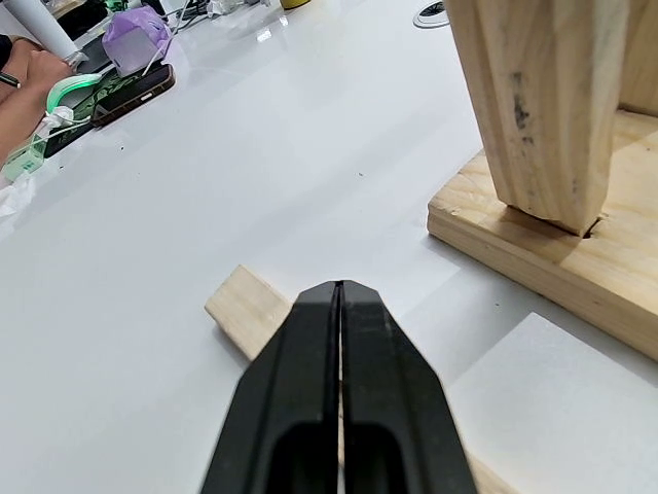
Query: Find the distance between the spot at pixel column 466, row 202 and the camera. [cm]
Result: 15.6 centimetres.
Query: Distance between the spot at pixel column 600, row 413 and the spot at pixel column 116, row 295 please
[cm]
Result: 30.3 centimetres.
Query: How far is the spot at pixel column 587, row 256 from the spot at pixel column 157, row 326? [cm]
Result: 24.3 centimetres.
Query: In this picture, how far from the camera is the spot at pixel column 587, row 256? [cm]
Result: 12.4 centimetres.
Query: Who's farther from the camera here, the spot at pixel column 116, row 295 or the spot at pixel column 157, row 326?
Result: The spot at pixel column 116, row 295.
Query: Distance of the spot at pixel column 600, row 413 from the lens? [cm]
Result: 11.6 centimetres.
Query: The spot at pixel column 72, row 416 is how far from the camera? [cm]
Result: 19.6 centimetres.
